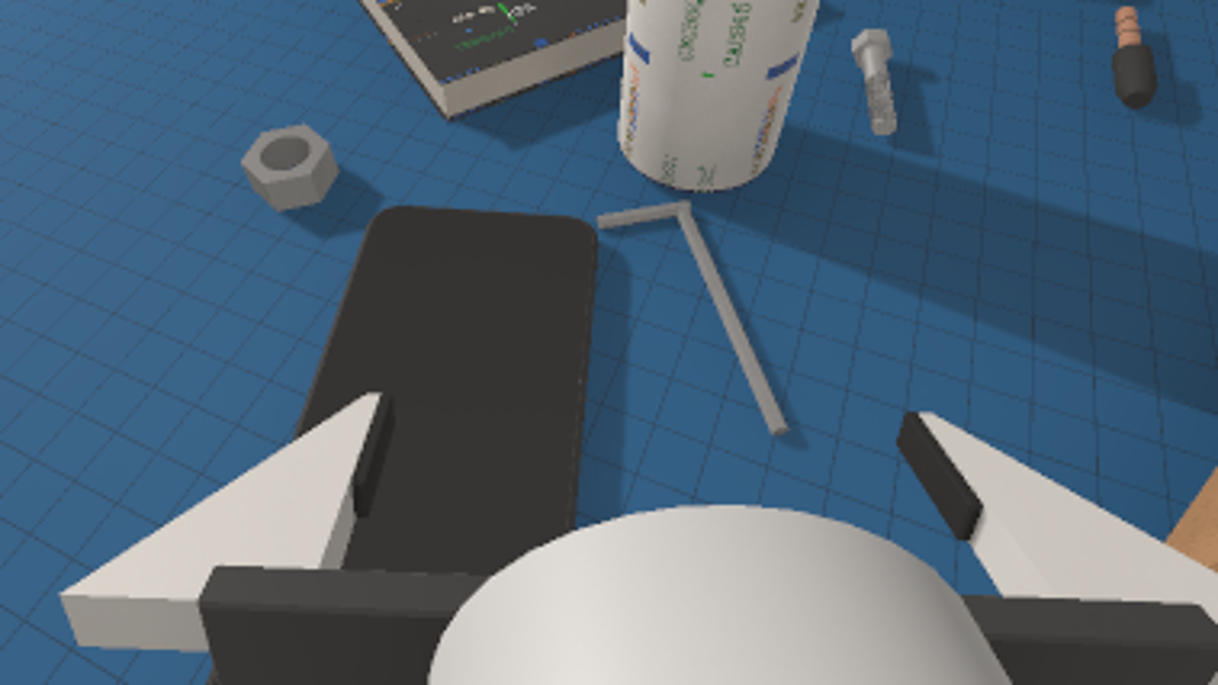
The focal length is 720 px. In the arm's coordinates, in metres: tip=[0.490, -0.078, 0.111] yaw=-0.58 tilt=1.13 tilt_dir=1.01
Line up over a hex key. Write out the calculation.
Hex key: pixel (718, 297)
Going straight down, the gripper lands at: (626, 516)
Gap right in the image ≈ 0.030 m
Gap up in the image ≈ 0.062 m
Image right, in the arm's axes = (cos(yaw), sin(yaw)) = (cos(-0.58), sin(-0.58)) = (0.836, -0.548)
Image up, in the arm's axes = (-sin(yaw), cos(yaw)) = (0.548, 0.836)
Move = gap right × image right + gap up × image up = 0.030 × (0.836, -0.548) + 0.062 × (0.548, 0.836) = (0.059, 0.035) m
New position = tip + move = (0.490, -0.078) + (0.059, 0.035) = (0.549, -0.043) m
Length of the move = √(0.059² + 0.035²) = 0.069 m
Already lined up (within 0.02 m)? 0.069 ≥ 0.02, so no
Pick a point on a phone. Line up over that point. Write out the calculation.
Phone: pixel (461, 445)
Going straight down, the gripper lands at: (626, 516)
Gap right in the image ≈ -0.040 m
Gap up in the image ≈ 0.014 m
Image right, in the arm's axes = (cos(yaw), sin(yaw)) = (cos(-0.58), sin(-0.58)) = (0.836, -0.548)
Image up, in the arm's axes = (-sin(yaw), cos(yaw)) = (0.548, 0.836)
Move = gap right × image right + gap up × image up = -0.040 × (0.836, -0.548) + 0.014 × (0.548, 0.836) = (-0.026, 0.034) m
New position = tip + move = (0.490, -0.078) + (-0.026, 0.034) = (0.464, -0.044) m
Length of the move = √((-0.026)² + 0.034²) = 0.043 m
Already lined up (within 0.02 m)? 0.043 ≥ 0.02, so no
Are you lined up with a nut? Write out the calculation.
Nut: pixel (290, 152)
Going straight down, the gripper lands at: (626, 516)
Gap right in the image ≈ -0.110 m
Gap up in the image ≈ 0.123 m
Image right, in the arm's axes = (cos(yaw), sin(yaw)) = (cos(-0.58), sin(-0.58)) = (0.836, -0.548)
Image up, in the arm's axes = (-sin(yaw), cos(yaw)) = (0.548, 0.836)
Move = gap right × image right + gap up × image up = -0.110 × (0.836, -0.548) + 0.123 × (0.548, 0.836) = (-0.025, 0.163) m
New position = tip + move = (0.490, -0.078) + (-0.025, 0.163) = (0.465, 0.085) m
Length of the move = √((-0.025)² + 0.163²) = 0.165 m
Lined up (within 0.02 m)? 0.165 ≥ 0.02, so no
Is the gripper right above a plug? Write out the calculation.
Plug: pixel (1132, 62)
Going straight down, the gripper lands at: (626, 516)
Gap right in the image ≈ 0.187 m
Gap up in the image ≈ 0.160 m
Image right, in the arm's axes = (cos(yaw), sin(yaw)) = (cos(-0.58), sin(-0.58)) = (0.836, -0.548)
Image up, in the arm's axes = (-sin(yaw), cos(yaw)) = (0.548, 0.836)
Move = gap right × image right + gap up × image up = 0.187 × (0.836, -0.548) + 0.160 × (0.548, 0.836) = (0.244, 0.031) m
New position = tip + move = (0.490, -0.078) + (0.244, 0.031) = (0.734, -0.047) m
Length of the move = √(0.244² + 0.031²) = 0.246 m
Lined up (within 0.02 m)? 0.246 ≥ 0.02, so no
